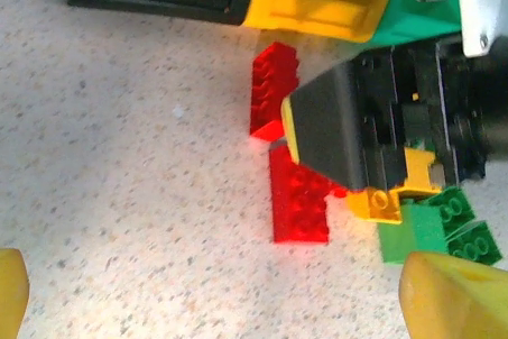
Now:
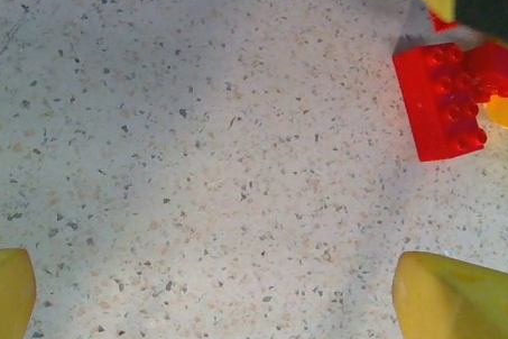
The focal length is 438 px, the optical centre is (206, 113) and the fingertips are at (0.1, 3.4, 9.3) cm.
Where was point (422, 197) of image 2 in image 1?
[295, 296]
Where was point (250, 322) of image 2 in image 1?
out of view
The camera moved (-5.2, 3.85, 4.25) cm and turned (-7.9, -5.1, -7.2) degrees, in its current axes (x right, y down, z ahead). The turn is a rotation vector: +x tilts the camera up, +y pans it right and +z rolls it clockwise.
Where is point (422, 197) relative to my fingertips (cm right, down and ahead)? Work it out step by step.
Same point in image 1: (295, 296)
Lens distortion: small
With the camera's turn undone = (295, 296) rotated by (7.9, 5.1, 7.2) degrees = (312, 243)
Disparity in x = 312 - 422 = -110 px
Pixels from centre = 312 - 206 = 106 px
Depth = (focal length · move right - pixels from centre · move ahead) / disparity = (438 · (-5.2) - 106 · 4.25) / (-110) = (-2277.6 - 450.5) / (-110) = -2728.1 / (-110) = 24.8 cm
Right of the camera = (x - centre x) · depth / focal length = (422 - 206) · 24.8 / 438 = 12.2 cm
Down from the camera = (y - centre y) · depth / focal length = (197 - 113) · 24.8 / 438 = 4.8 cm
From the fingertips = (right, down, depth) - fingertips = (12.2, 4.8, 24.8) - (0.1, 3.4, 9.3) = (12.1, 1.4, 15.5) cm
Would the fingertips close on that exact spot? no
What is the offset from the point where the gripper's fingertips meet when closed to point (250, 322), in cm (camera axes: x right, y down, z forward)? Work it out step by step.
Same point in image 1: out of view, so can't triangulate
Depth by eye ≈ 19.3 cm
Right of the camera = (x - centre x) · depth / focal length = (250 - 206) · 19.3 / 438 = 1.9 cm
Down from the camera = (y - centre y) · depth / focal length = (322 - 113) · 19.3 / 438 = 9.2 cm
From the fingertips = (right, down, depth) - fingertips = (1.9, 9.2, 19.3) - (0.1, 3.4, 9.3) = (1.8, 5.8, 10.0) cm
Would the fingertips close on that exact spot? no
